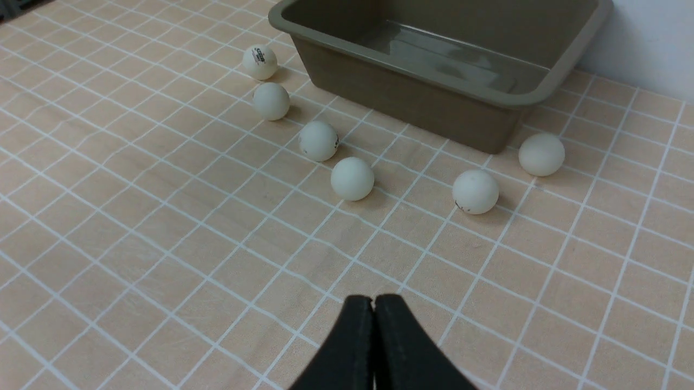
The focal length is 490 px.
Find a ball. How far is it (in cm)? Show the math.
Position in the image: (353, 179)
Edge pixels: (335, 165), (369, 192)
Apparent size = √((369 − 335)² + (192 − 165)²) = 43 px
Actual size ≈ 3.9 cm
Distance from the camera = focal length × actual size / apparent size = 490 × 3.9 / 43 = 44.4 cm
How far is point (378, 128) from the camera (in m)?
0.529
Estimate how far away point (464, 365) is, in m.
0.351
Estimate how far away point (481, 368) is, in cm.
34.9
